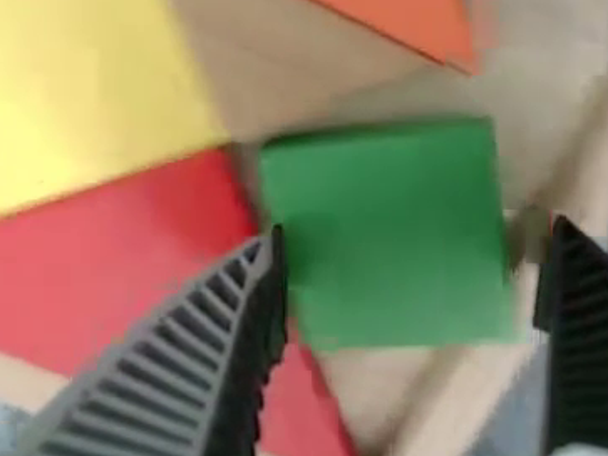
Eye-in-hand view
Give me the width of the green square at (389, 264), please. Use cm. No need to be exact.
3 cm
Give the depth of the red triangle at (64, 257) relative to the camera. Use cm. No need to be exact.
12 cm
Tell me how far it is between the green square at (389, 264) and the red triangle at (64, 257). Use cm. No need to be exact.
5 cm
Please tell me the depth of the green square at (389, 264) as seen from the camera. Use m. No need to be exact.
0.12 m
